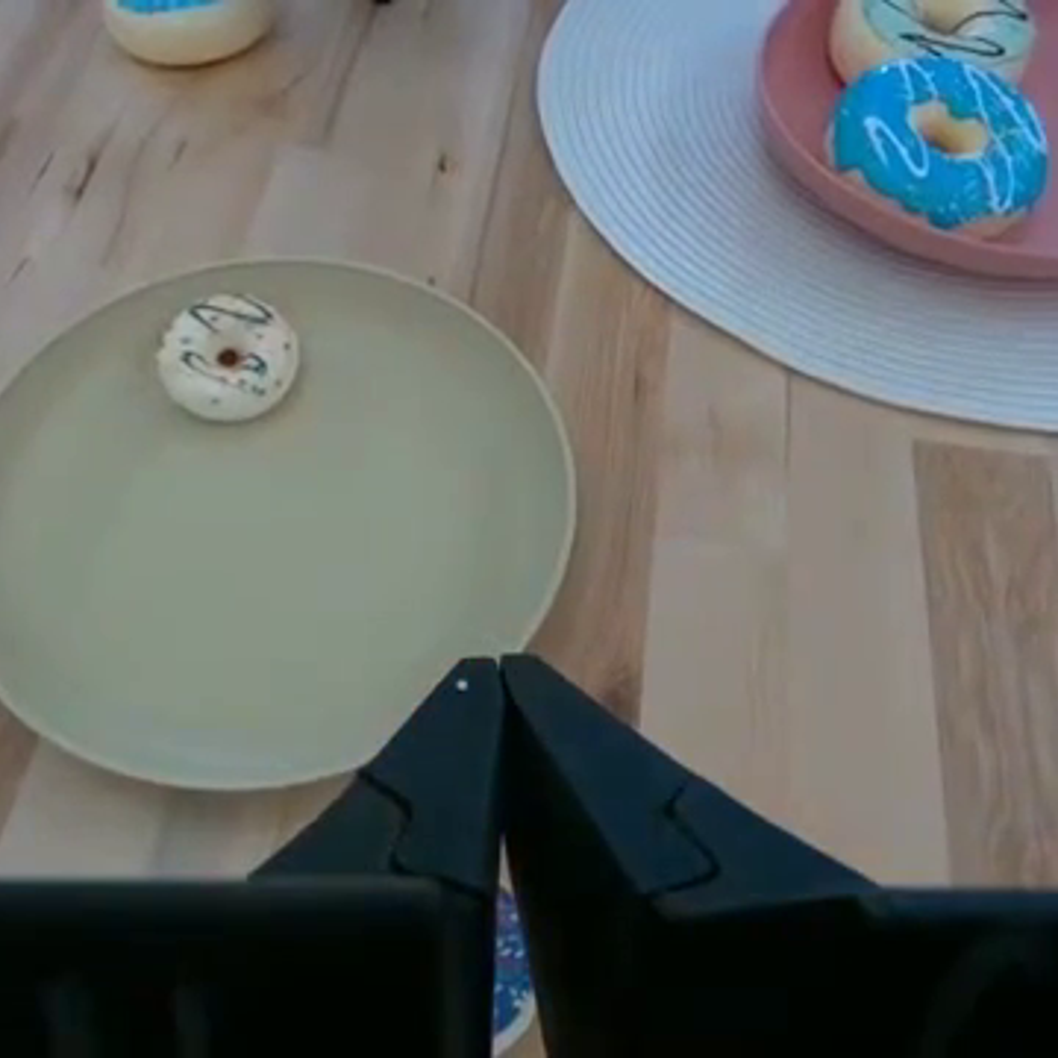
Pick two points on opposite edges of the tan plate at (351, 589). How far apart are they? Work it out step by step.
Real size: about 19.7 cm
Edge pixels: (4, 700), (501, 335)
Apparent size = sqrt((501 - 4)^2 + (700 - 335)^2) = 617 px
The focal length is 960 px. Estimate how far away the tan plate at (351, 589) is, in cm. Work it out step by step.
Depth = focal length * real size / apparent size = 960 * 19.7 / 617 = 30.7 cm
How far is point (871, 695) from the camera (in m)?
0.286
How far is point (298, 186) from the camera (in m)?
0.411
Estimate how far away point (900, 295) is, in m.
0.369
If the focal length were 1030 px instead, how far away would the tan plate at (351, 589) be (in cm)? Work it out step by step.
Depth = focal length * real size / apparent size = 1030 * 19.7 / 617 = 32.9 cm
